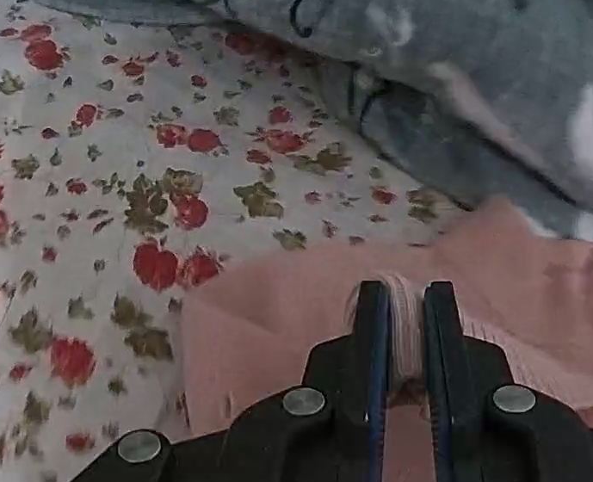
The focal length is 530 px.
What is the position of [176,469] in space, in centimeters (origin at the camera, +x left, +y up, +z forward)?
(1.9, -3.5, 7.4)

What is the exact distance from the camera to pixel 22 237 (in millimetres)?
223

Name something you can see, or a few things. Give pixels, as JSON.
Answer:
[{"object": "pink knit sweater", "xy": [274, 331]}]

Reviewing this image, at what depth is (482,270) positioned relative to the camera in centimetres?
27.5

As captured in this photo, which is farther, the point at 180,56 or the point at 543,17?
the point at 180,56

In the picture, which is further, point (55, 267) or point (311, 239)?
point (311, 239)

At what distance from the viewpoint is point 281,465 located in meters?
0.069

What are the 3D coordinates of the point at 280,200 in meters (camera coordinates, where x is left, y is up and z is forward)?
(0.009, 0.021, 0.281)

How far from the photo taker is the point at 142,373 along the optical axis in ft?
0.705

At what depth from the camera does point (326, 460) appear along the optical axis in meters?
0.073

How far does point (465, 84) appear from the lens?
0.253 meters

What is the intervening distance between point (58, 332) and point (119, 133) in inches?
4.43

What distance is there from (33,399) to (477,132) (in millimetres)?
273

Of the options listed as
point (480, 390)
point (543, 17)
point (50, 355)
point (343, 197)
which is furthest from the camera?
point (343, 197)

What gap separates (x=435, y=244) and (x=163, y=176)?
0.496 ft

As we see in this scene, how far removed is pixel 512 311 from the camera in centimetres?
26.7

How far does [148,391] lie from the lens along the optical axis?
212 mm

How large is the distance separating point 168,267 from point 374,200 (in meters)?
0.124
